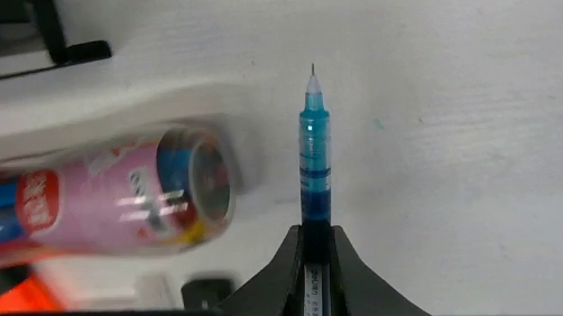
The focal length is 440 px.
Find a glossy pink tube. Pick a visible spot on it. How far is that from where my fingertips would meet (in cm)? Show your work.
Where the fingertips would meet: at (318, 226), depth ≈ 14.9 cm
Glossy pink tube: at (90, 195), depth ≈ 15.2 cm
Ahead = object depth − fingertip depth = 15.2 − 14.9 = 0.3 cm
Right of the fingertips ≈ -7.9 cm
Down from the fingertips ≈ -1.0 cm
Total distance = √(ahead² + right² + down²) = √(0.3² + (-7.9)² + (-1.0)²) = 8.0 cm
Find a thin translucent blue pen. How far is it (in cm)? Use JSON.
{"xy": [314, 145], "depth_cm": 12.7}
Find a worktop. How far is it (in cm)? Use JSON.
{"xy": [494, 65], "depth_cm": 16.8}
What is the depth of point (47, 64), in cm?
18.1
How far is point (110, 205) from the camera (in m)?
0.151
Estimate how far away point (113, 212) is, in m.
0.151
